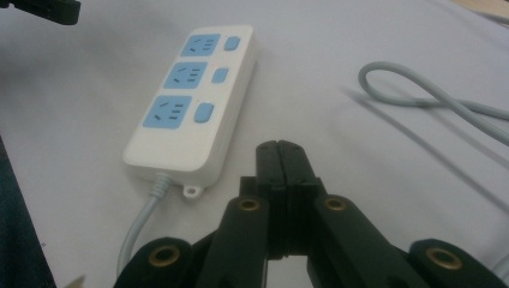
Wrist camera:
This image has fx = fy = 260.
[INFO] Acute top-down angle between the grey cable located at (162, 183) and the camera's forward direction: 22 degrees
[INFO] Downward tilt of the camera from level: 59 degrees
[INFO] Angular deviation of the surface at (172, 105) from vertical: 81 degrees
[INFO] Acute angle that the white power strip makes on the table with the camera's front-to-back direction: 14 degrees
